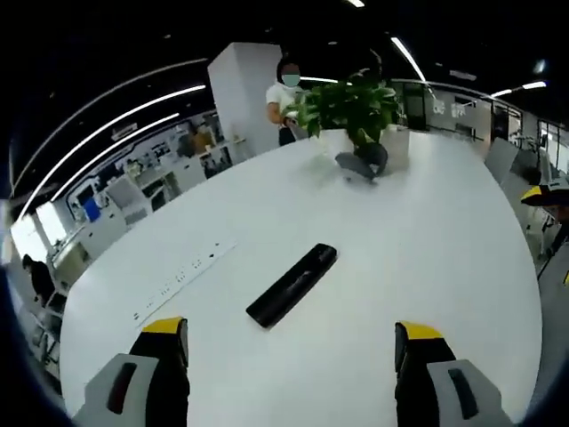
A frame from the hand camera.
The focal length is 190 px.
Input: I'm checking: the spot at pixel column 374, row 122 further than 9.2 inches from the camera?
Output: Yep
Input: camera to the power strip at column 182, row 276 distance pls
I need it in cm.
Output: Approx. 31 centimetres
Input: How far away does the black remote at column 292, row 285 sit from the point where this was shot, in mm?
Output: Approx. 239 millimetres
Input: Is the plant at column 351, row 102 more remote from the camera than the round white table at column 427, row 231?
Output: Yep
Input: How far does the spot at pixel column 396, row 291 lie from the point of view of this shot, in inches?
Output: Approx. 8 inches
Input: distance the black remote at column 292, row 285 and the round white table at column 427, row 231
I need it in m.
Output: Approx. 0.25 metres
